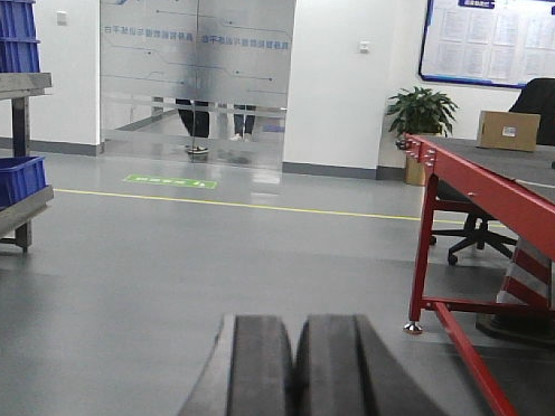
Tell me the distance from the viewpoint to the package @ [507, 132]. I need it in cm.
Relative to the camera, the package @ [507, 132] sits at a depth of 216.5 centimeters.

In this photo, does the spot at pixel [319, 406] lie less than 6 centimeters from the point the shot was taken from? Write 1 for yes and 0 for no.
0

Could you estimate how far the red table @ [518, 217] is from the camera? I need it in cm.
The distance from the camera to the red table @ [518, 217] is 130.1 centimeters.

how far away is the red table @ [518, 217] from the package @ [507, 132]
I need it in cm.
The actual distance between the package @ [507, 132] and the red table @ [518, 217] is close to 98.2 centimeters.

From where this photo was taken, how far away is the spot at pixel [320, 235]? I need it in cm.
The distance from the camera to the spot at pixel [320, 235] is 337.2 centimeters.

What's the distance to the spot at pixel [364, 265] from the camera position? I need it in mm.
The camera is separated from the spot at pixel [364, 265] by 2911 millimeters.

